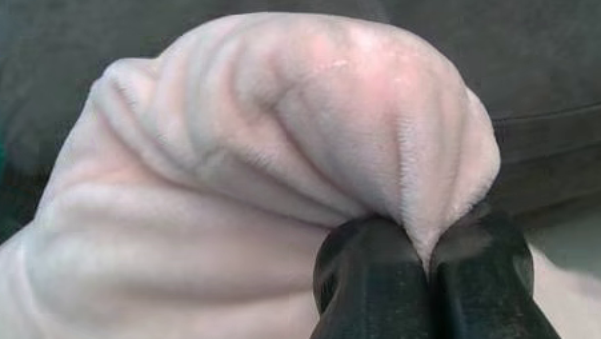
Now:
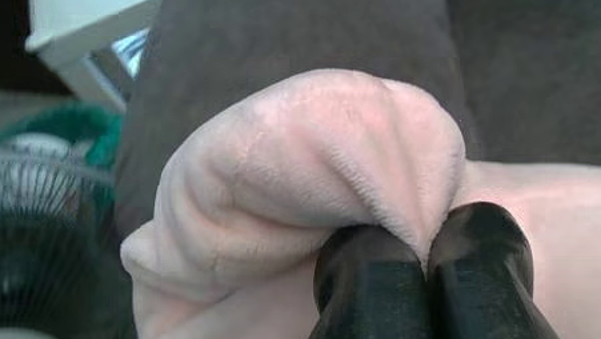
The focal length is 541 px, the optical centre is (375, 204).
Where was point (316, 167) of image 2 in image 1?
moved
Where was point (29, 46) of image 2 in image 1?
out of view
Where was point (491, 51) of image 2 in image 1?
out of view
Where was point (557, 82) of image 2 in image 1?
out of view
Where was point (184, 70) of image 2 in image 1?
out of view
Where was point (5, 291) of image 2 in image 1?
out of view
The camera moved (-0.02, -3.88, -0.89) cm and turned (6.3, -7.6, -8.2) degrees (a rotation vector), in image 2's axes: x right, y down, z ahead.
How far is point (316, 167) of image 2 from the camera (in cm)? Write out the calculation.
Same point in image 1: it moved, so can't triangulate
Estimated depth ≈ 8.8 cm
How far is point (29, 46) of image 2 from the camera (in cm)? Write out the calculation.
Same point in image 1: out of view, so can't triangulate
Estimated depth ≈ 90.6 cm
